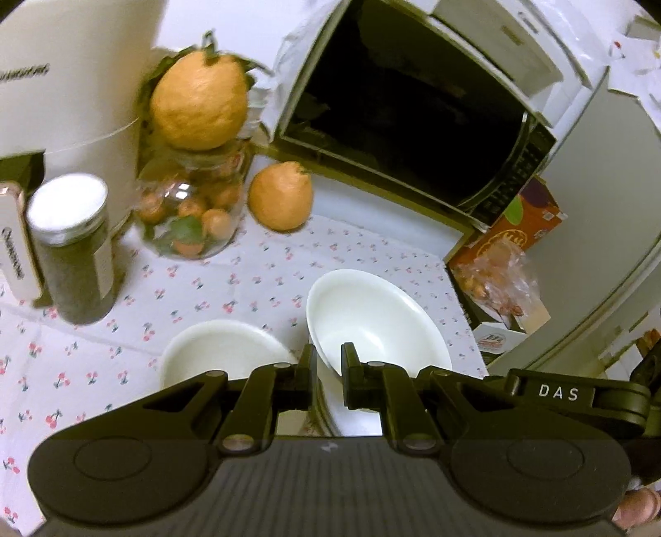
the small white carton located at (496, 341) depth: 30 inches
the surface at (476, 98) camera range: 14 inches
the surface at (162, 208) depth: 12 inches
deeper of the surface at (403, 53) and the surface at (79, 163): the surface at (403, 53)
